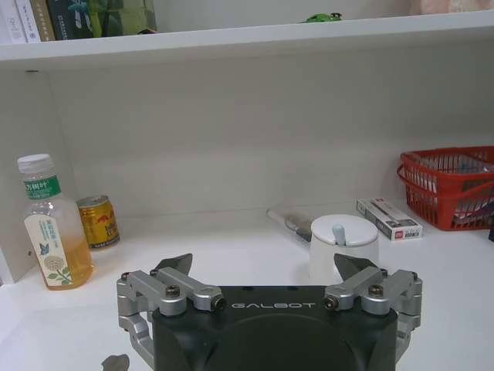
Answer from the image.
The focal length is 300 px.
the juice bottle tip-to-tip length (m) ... 0.205
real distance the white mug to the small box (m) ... 0.254
